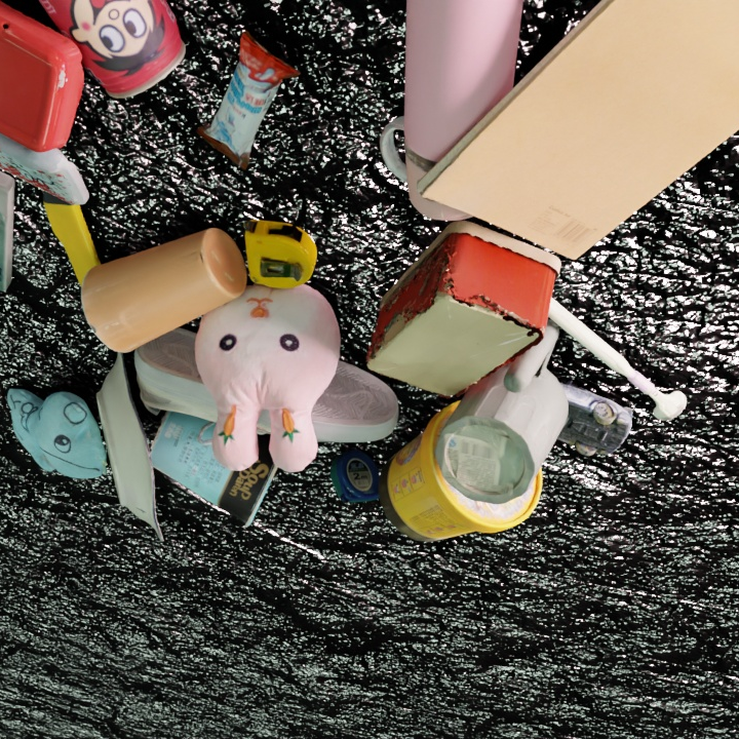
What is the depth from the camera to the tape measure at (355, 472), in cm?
94.9
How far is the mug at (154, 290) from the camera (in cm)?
77.3
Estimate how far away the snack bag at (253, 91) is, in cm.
64.1
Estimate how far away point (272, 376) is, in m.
0.750
